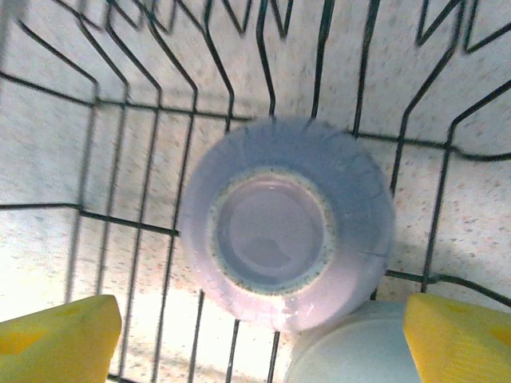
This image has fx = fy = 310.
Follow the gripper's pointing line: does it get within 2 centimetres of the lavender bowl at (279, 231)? Yes.
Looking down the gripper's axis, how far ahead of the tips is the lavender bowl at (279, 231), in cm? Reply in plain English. Counting only the direction the gripper points, the lavender bowl at (279, 231) is ahead of the jaw tips by 3.4 centimetres.
